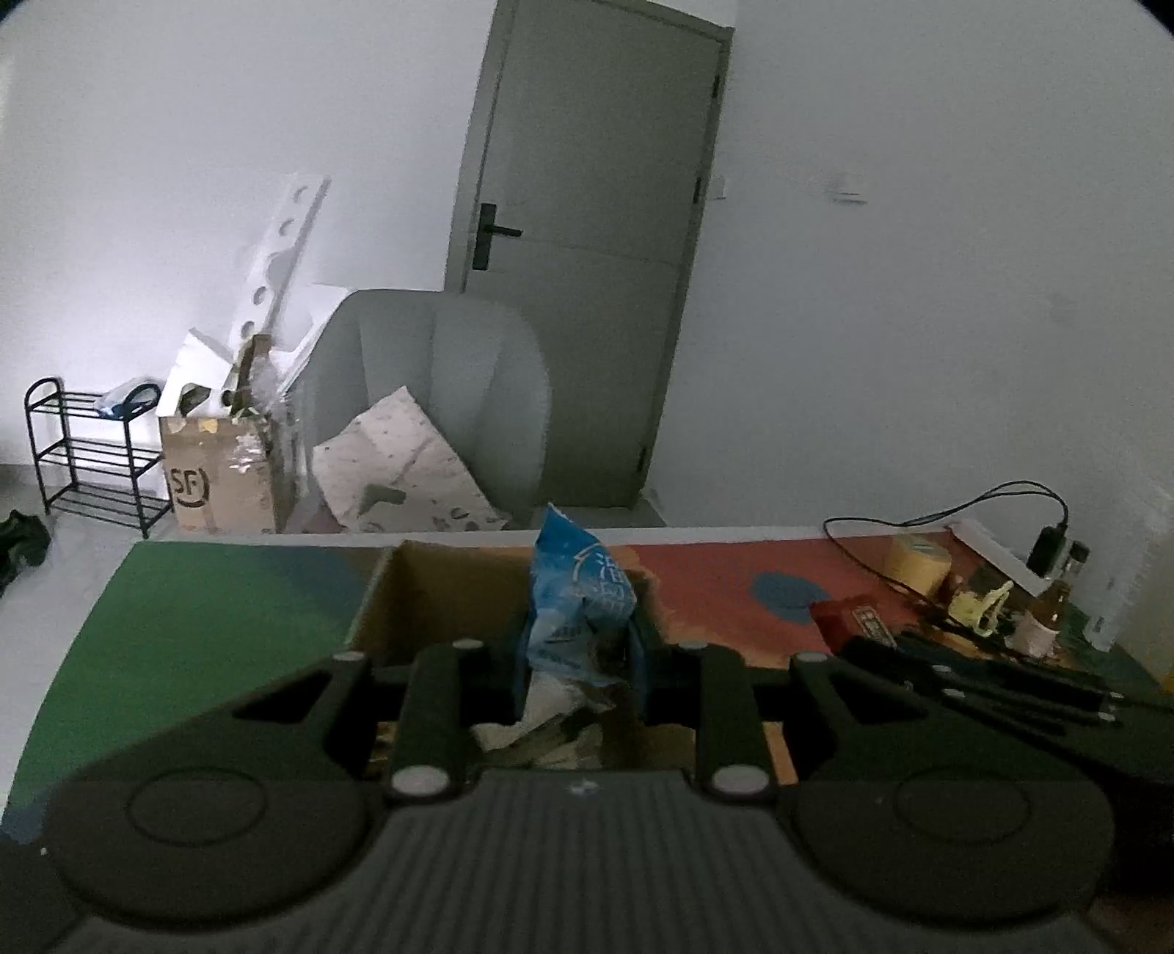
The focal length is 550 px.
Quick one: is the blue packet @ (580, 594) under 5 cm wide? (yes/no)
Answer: yes
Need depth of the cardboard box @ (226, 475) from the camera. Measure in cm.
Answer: 148.3 cm
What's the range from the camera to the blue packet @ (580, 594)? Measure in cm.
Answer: 15.0 cm
